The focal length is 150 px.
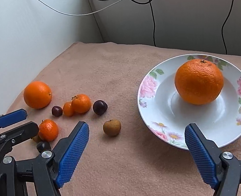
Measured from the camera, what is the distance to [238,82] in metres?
0.181

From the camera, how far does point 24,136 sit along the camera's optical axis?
0.148 meters

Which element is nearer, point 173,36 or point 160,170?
point 160,170

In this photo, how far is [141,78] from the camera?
29.0 cm

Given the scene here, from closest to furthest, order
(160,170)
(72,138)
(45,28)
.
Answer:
(72,138), (160,170), (45,28)

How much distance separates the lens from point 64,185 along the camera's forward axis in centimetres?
18.7

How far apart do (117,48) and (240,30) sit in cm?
36.5

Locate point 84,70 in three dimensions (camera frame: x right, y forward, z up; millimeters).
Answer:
(-96, 376, 70)

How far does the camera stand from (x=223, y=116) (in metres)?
0.176

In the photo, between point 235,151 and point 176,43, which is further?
point 176,43

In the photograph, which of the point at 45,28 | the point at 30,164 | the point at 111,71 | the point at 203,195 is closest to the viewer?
the point at 30,164

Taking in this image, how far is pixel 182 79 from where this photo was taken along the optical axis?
191mm

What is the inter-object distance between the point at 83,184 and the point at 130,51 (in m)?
0.309

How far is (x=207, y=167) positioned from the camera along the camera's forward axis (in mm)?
66

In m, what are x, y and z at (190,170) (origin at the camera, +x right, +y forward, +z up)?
(0.083, 0.154, -0.092)

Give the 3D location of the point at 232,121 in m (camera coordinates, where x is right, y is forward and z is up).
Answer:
(0.147, 0.156, -0.035)

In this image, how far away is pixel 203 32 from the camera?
363 millimetres

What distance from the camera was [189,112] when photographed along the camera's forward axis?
20.5 cm

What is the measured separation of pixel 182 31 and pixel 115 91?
0.981ft

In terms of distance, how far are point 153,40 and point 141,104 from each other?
1.167 ft

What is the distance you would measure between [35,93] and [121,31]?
40.0cm

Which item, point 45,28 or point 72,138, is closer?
point 72,138

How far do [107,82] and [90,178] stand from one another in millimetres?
194
